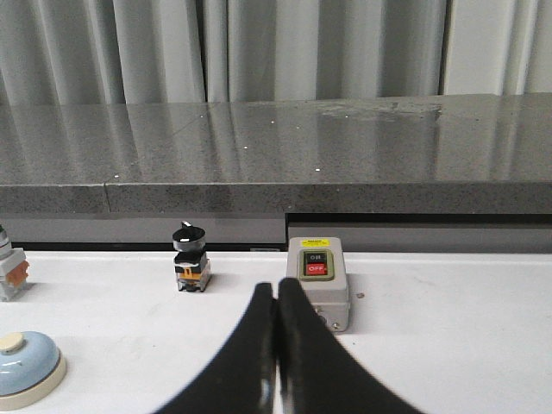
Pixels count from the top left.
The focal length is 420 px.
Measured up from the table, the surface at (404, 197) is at 7.8 cm.
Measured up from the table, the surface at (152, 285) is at 0.0 cm.
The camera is 27.0 cm above the table.
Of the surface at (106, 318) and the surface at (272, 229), the surface at (272, 229) is higher.
